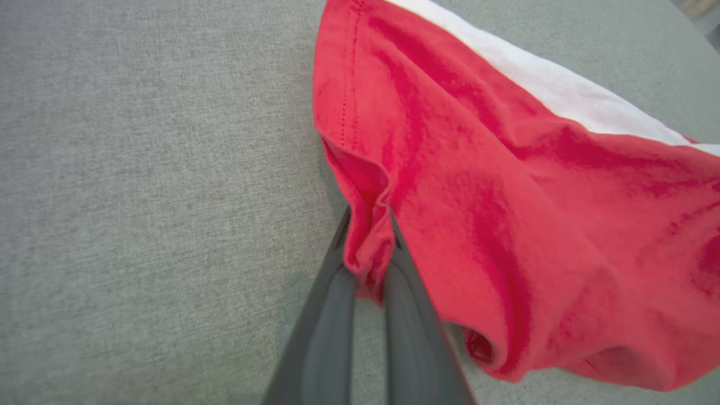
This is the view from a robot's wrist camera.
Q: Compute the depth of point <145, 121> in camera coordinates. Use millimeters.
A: Depth: 121 mm.
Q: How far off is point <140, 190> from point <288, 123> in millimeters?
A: Around 69 mm.
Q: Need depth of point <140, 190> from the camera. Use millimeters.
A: It's roughly 111 mm from the lens.
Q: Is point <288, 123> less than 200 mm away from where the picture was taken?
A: Yes
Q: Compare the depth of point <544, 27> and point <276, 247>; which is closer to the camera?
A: Point <276, 247> is nearer.
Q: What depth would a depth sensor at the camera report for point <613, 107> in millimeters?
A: 175 mm.
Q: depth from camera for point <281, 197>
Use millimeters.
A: It's 123 mm away.
